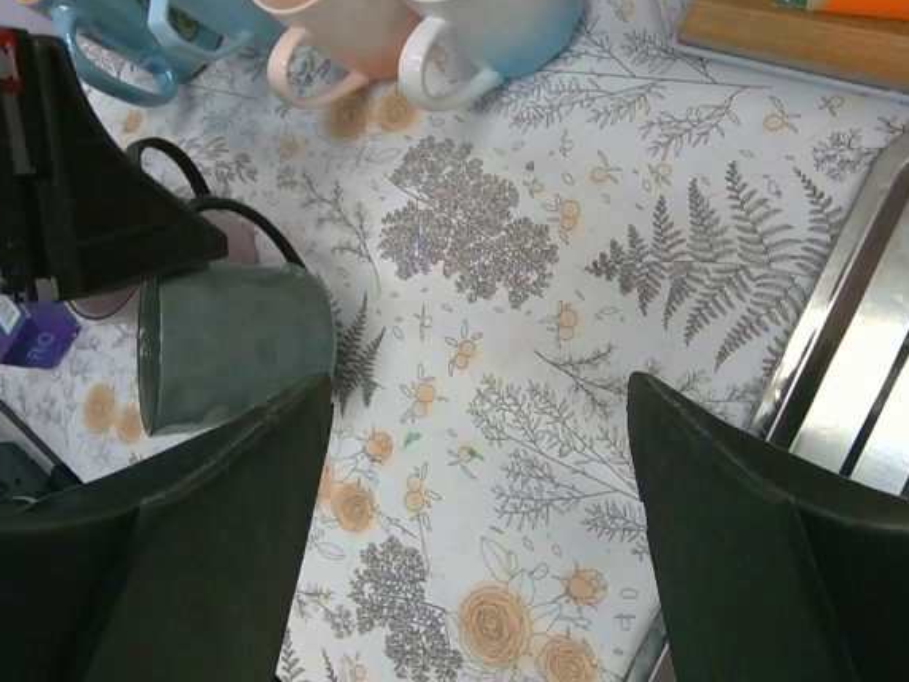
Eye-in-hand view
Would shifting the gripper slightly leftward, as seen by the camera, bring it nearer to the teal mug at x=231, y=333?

yes

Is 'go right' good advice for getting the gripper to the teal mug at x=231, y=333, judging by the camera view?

no

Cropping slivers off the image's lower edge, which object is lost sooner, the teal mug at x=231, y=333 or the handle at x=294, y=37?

the teal mug

